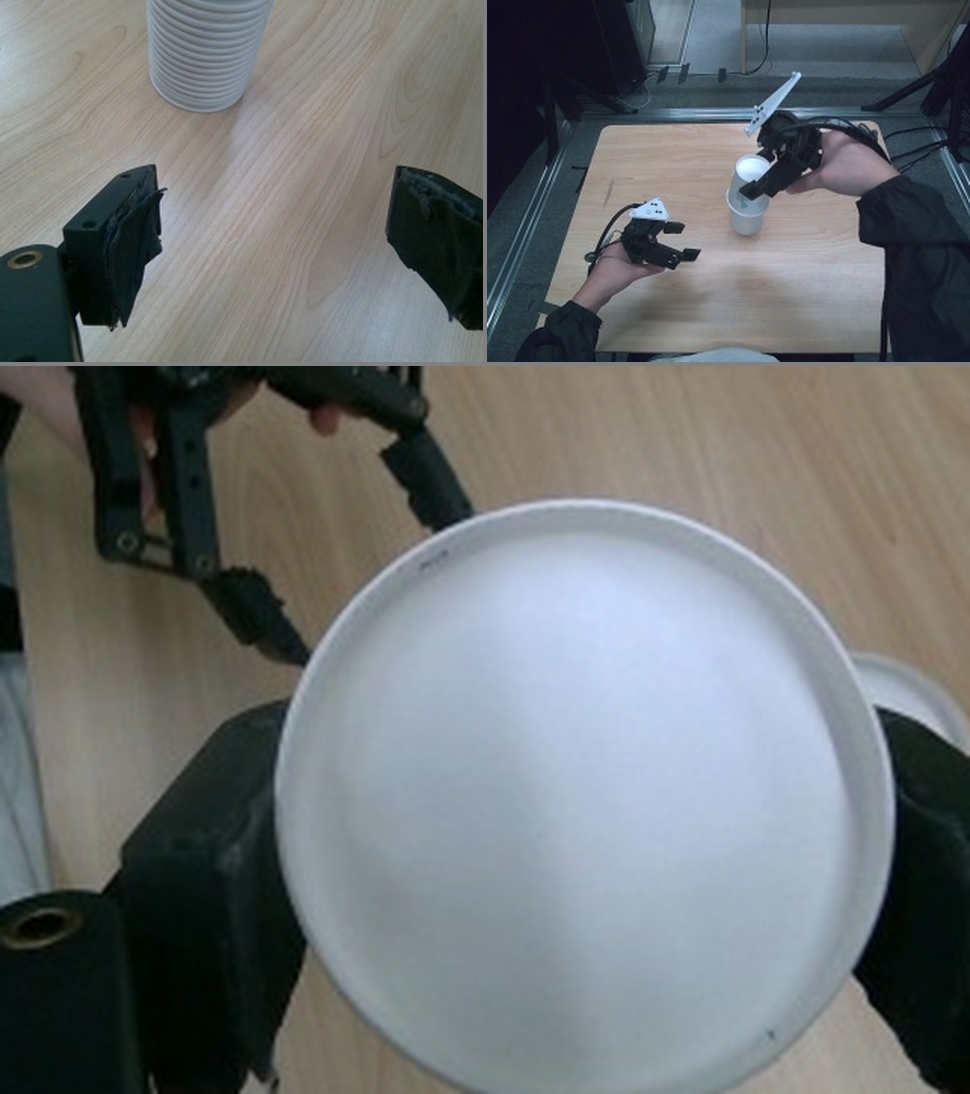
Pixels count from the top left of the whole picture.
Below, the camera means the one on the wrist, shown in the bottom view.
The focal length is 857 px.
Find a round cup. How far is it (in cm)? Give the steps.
Position in the image: (586, 804)
Edges: (281, 809), (893, 809)
Size in pixels = 893 − 281 = 612 px
True size ≈ 5.4 cm
Distance from the camera = focal length × true size ÷ size in pixels = 857 × 5.4 ÷ 612 = 7.6 cm
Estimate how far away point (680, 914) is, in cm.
7.7
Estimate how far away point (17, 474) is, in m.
0.435
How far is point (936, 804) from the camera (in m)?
0.076
